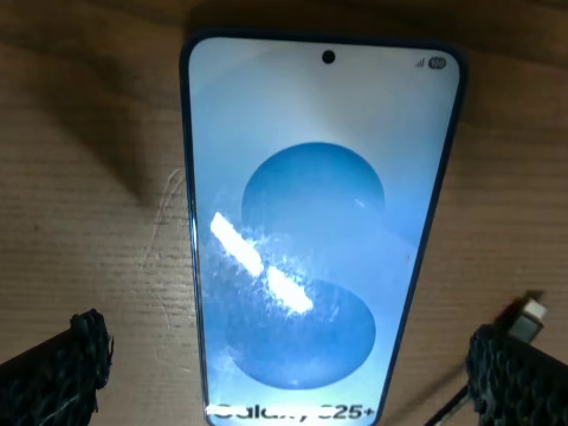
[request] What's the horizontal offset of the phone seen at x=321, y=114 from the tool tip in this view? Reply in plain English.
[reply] The lateral shift required before the jaws line up with the phone seen at x=321, y=114 is 1.0cm to the right.
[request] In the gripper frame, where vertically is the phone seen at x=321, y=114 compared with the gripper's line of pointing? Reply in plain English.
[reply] In the gripper's frame, the phone seen at x=321, y=114 sits relative to its pointing line, up or down, at 5.1cm up.
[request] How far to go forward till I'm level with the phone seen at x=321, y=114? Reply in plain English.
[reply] The approach-axis offset between the TCP and the phone seen at x=321, y=114 is 3.4cm.
